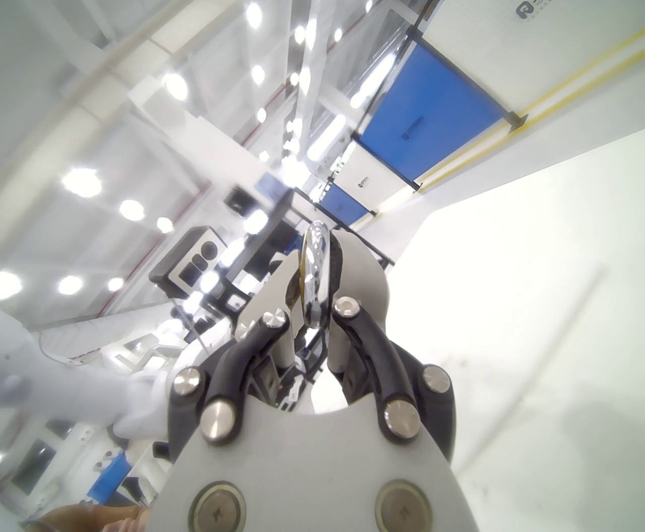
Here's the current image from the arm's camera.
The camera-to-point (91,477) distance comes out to 11.1 feet.
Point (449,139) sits 7.5 feet from the camera.
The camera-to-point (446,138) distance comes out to 7.5 feet.
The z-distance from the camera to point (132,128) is 10.7 feet.
